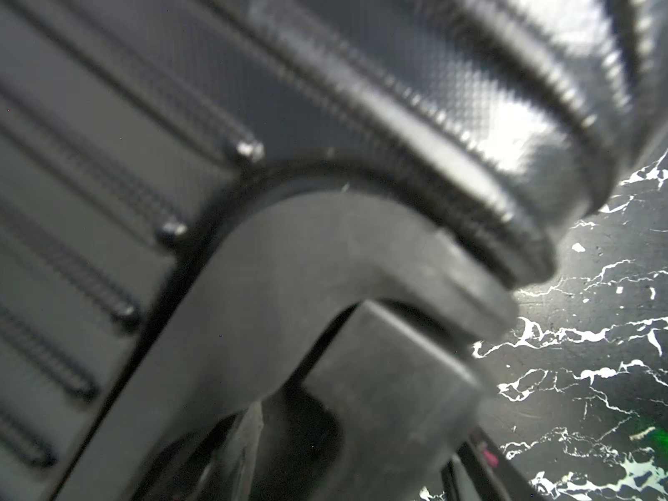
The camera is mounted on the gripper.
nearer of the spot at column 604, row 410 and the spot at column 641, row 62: The spot at column 641, row 62.
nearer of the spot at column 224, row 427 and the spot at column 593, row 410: The spot at column 224, row 427.
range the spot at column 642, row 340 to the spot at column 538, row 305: 94 mm.
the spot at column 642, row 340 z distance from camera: 229 mm.
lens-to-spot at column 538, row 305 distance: 239 mm.
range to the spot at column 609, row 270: 227 mm.
